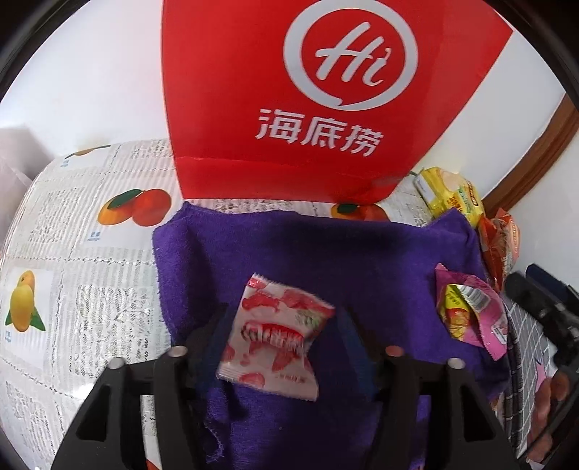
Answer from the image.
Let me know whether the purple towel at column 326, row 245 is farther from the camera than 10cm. Yes
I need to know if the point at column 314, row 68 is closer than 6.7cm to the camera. No
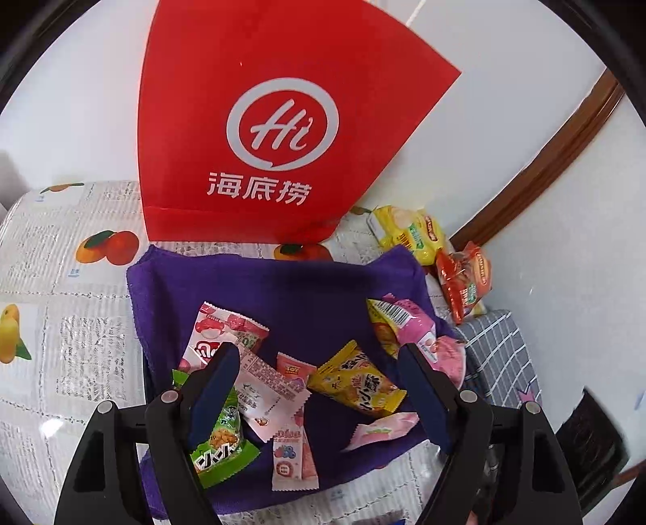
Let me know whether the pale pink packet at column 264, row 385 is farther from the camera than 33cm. No
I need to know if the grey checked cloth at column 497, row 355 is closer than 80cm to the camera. Yes
